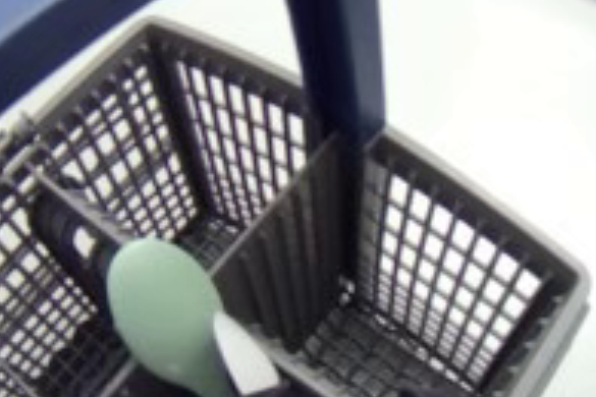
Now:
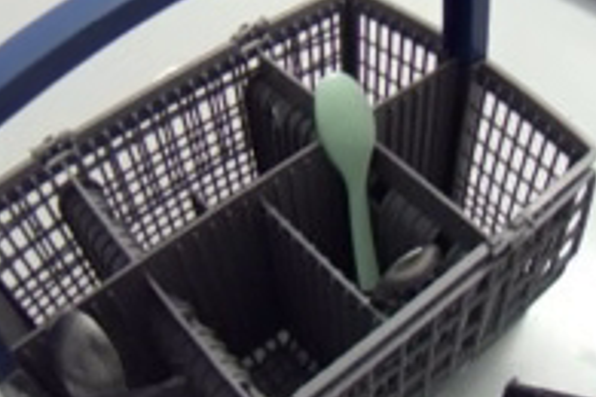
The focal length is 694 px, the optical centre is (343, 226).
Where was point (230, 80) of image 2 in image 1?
[0, 220]
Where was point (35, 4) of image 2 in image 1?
out of view
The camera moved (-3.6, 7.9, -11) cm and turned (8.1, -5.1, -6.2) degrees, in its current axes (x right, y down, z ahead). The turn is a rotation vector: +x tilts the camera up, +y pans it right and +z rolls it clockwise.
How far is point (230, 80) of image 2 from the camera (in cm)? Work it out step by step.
Same point in image 1: (0, 220)
Lens distortion: too large to triangulate
Estimated depth ≈ 30.4 cm
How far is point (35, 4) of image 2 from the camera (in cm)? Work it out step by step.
Same point in image 1: out of view, so can't triangulate
Estimated depth ≈ 52.6 cm
